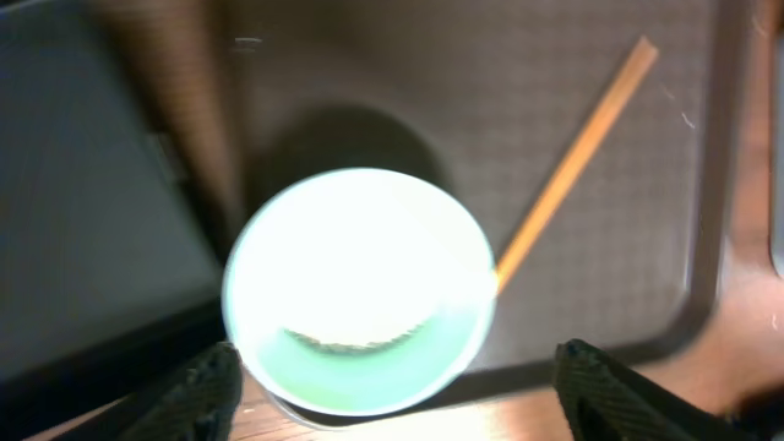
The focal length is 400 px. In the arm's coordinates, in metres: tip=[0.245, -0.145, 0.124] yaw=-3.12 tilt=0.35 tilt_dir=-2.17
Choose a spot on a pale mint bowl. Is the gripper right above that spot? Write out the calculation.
Pale mint bowl: at (365, 384)
Spot straight below the gripper: (345, 245)
Error right in the picture ≈ 0.007 m
Error up in the picture ≈ -0.071 m
Picture right, in the arm's axes = (cos(yaw), sin(yaw)) = (cos(-3.12), sin(-3.12)) = (-1.000, -0.022)
Picture up, in the arm's axes = (-sin(yaw), cos(yaw)) = (0.022, -1.000)
Move = error right × picture right + error up × picture up = 0.007 × (-1.000, -0.022) + (-0.071) × (0.022, -1.000) = (-0.009, 0.071) m
Goal = tip + move = (0.245, -0.145) + (-0.009, 0.071) = (0.236, -0.074) m
Distance to move = √((-0.009)² + 0.071²) = 0.072 m
Lined up (within 0.02 m)? 0.072 ≥ 0.02, so no
